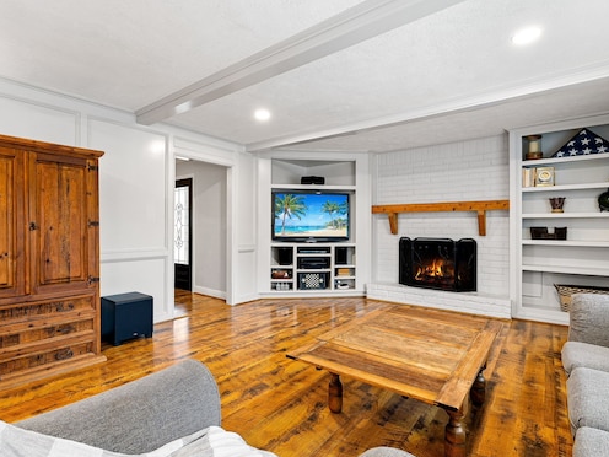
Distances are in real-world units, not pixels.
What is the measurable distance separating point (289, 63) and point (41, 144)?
6.58 ft

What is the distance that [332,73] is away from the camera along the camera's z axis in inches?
113

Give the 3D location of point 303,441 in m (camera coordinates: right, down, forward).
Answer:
(-0.01, 1.15, 1.87)

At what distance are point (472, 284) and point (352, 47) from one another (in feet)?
12.2

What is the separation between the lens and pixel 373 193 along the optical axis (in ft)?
18.7

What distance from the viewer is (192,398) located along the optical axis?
115cm

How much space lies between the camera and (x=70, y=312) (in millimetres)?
2796

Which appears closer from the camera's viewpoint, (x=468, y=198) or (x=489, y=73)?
(x=489, y=73)

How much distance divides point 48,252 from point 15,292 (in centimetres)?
36

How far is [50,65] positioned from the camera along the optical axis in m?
2.67

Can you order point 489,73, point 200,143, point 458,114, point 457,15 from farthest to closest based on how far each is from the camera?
point 200,143 → point 458,114 → point 489,73 → point 457,15

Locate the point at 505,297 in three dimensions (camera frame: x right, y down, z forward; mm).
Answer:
(2563, 891, 4565)

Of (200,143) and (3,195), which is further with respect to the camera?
(200,143)

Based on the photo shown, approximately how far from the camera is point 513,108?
143 inches

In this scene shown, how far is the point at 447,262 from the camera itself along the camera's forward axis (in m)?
5.05

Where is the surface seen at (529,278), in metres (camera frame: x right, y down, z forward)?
(2.85, 0.63, 4.54)

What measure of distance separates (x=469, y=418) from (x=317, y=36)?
2.57 metres

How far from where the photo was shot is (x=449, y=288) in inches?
196

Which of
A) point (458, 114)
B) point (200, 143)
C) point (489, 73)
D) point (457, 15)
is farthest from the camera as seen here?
point (200, 143)

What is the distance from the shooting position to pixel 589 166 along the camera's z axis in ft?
13.6

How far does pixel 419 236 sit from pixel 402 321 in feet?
9.50

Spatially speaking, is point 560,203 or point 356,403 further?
point 560,203

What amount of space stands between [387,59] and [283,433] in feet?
8.62
